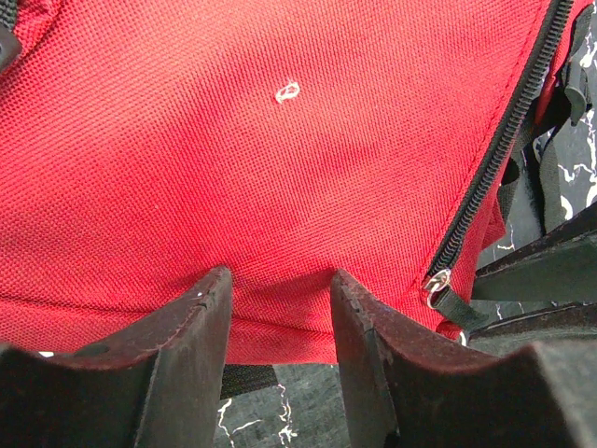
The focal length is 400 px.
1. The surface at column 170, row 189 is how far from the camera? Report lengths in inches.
about 4.9 in
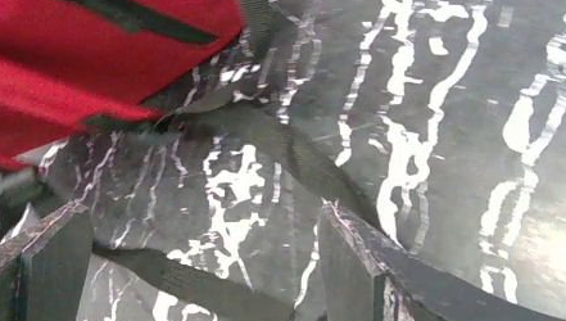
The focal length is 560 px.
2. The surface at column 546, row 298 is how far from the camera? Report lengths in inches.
about 10.1 in
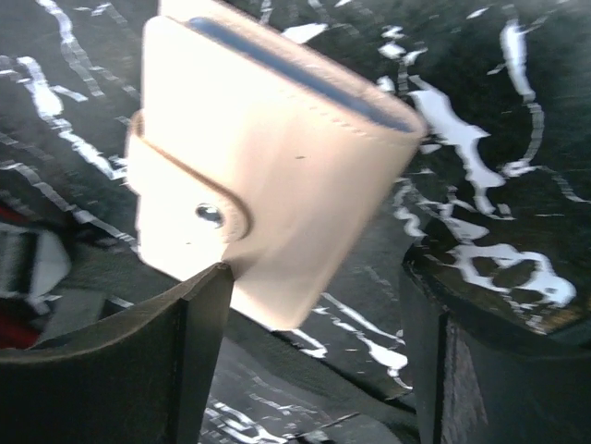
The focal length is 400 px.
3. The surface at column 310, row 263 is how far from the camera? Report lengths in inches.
about 5.5 in
